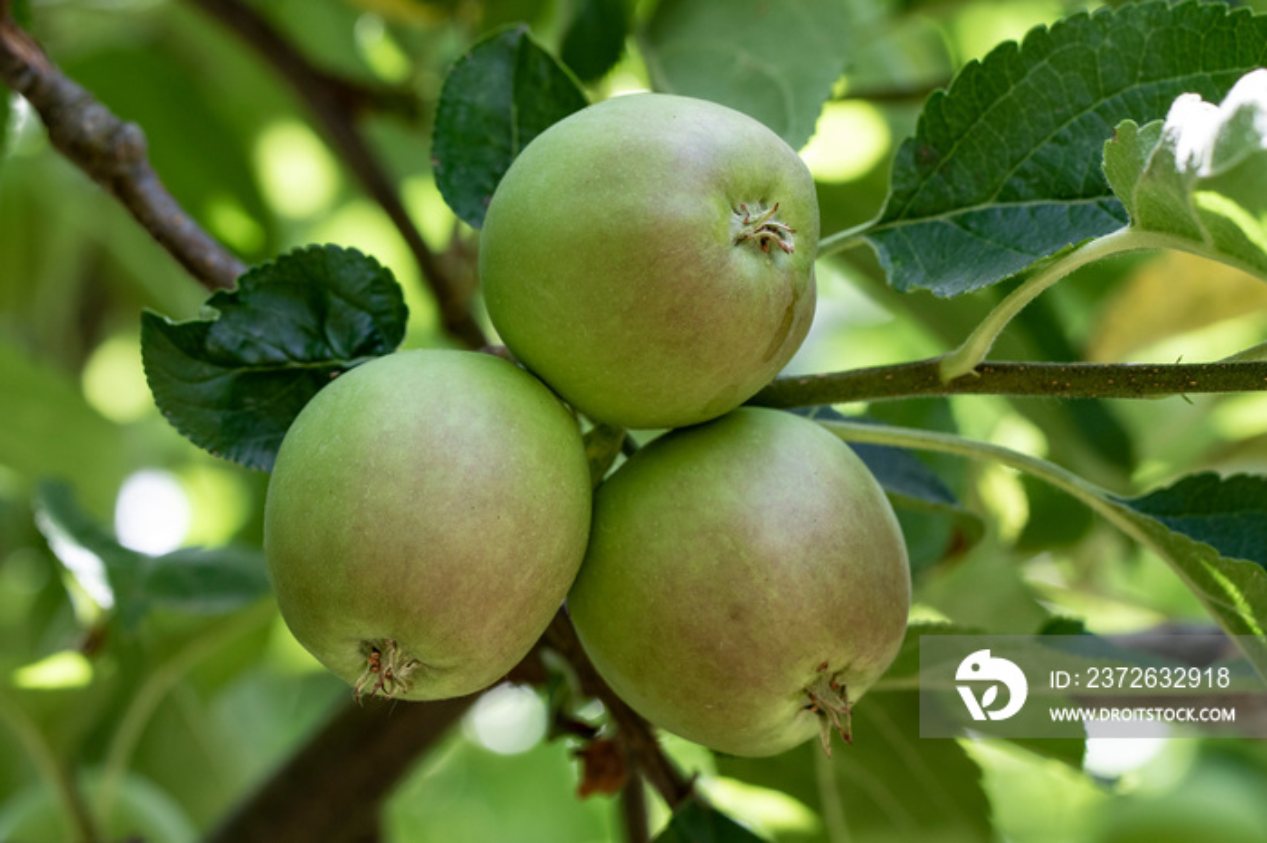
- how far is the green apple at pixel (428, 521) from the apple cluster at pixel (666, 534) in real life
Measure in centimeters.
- It comes to 4.3cm.
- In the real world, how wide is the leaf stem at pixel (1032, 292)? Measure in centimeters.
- Close to 0.3cm.
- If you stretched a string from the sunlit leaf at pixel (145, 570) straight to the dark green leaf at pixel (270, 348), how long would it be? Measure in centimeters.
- 10.7cm
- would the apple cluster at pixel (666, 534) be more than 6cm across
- Yes.
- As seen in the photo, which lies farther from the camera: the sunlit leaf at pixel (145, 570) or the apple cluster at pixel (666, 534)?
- the sunlit leaf
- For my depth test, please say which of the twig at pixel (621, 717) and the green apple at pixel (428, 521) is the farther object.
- Probably the twig.
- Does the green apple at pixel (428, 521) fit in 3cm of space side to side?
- No.
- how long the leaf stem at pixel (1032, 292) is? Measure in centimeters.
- My estimate is 4.0cm.
